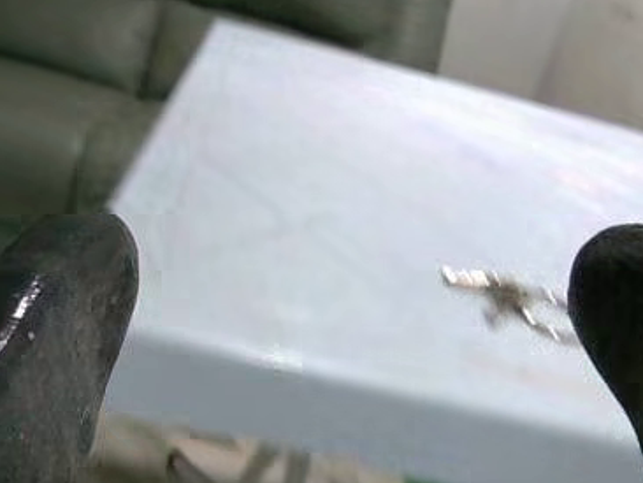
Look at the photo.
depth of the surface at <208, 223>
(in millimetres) About 385 mm.
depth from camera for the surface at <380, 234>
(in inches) About 17.4 in.
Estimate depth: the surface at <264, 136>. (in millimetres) About 559 mm.
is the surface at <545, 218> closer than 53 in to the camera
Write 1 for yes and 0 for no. 1
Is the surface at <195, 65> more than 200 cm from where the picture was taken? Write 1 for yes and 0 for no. 0
